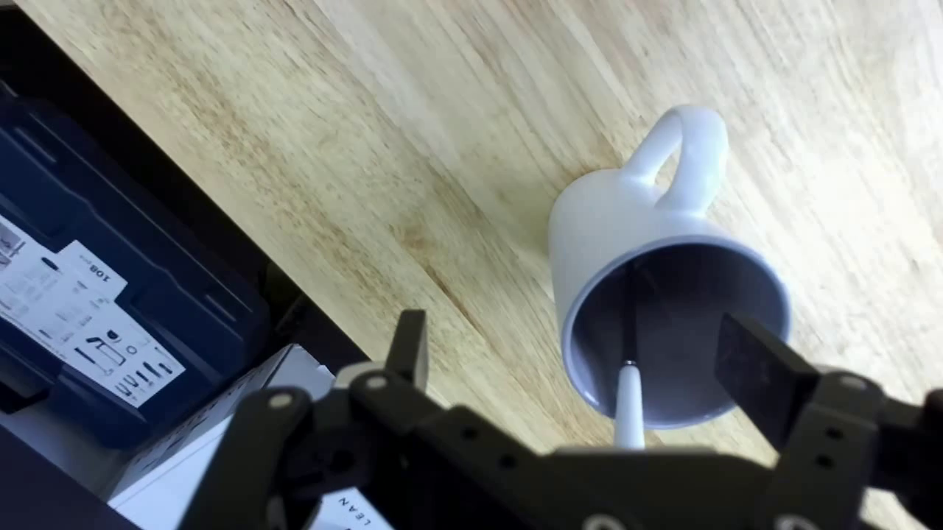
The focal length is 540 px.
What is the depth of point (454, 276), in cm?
33.5
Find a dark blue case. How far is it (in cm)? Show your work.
Location: (155, 251)
Opposite edges: (9, 348), (150, 195)
Apparent size = √((150 - 9)² + (348 - 195)²) = 208 px
Physical size ≈ 24.3 cm
Distance = focal length × physical size / apparent size = 540 × 24.3 / 208 = 63.1 cm
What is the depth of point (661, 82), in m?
0.28
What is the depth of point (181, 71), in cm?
28.7
